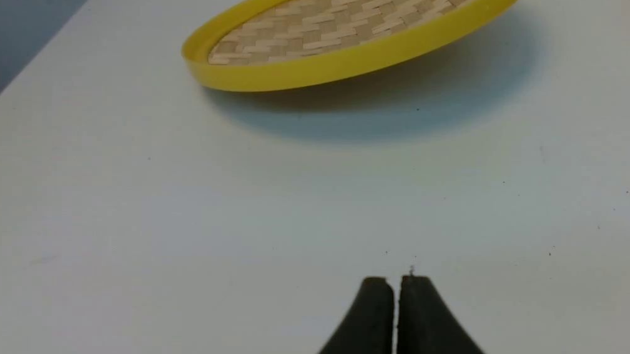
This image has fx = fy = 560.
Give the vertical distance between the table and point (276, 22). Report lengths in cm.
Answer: 1.8
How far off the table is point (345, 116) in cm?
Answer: 0.0
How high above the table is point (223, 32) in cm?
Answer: 1.9
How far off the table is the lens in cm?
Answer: 22.9
